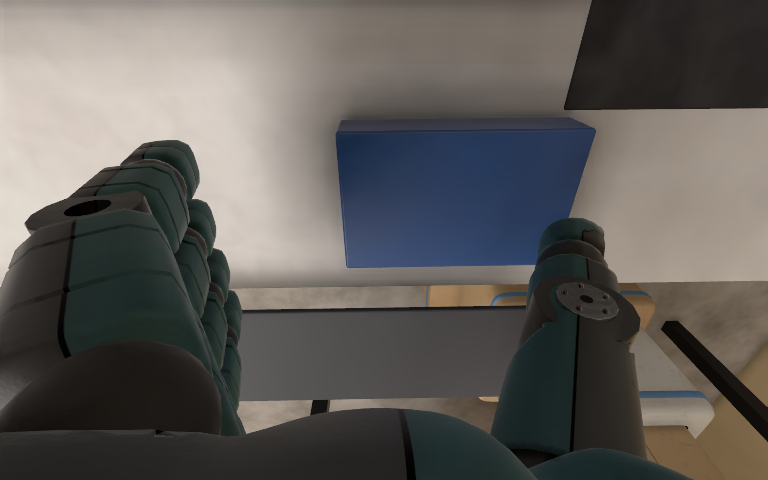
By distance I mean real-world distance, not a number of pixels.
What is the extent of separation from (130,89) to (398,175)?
0.161m

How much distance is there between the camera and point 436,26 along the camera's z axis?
0.583 feet

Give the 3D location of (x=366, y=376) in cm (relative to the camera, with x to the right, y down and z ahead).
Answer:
(-1.5, 11.7, 28.9)

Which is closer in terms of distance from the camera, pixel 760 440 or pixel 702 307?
pixel 702 307

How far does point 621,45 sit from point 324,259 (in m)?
0.225

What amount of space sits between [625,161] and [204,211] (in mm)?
252

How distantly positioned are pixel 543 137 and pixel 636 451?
14.9 centimetres

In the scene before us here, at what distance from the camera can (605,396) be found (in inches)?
3.22

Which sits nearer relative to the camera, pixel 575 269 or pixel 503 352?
pixel 575 269

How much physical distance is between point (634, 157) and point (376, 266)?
7.16 inches

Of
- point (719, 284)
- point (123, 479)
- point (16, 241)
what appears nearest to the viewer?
point (123, 479)

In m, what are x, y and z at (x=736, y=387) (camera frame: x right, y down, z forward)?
(1.164, 0.487, 1.108)

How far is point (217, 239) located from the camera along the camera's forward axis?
24.5 cm

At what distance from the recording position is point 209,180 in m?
0.221

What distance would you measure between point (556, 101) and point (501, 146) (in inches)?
2.05

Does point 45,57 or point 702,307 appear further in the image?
point 702,307

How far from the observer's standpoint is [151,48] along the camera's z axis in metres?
0.181

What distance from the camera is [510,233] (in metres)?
0.211

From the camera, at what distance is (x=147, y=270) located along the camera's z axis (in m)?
0.062

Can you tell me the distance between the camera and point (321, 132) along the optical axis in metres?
0.206

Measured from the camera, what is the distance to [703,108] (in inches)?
7.94

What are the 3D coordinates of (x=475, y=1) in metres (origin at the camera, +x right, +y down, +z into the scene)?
(0.047, -0.122, 0.172)

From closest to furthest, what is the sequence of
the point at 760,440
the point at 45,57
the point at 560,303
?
the point at 560,303 → the point at 45,57 → the point at 760,440
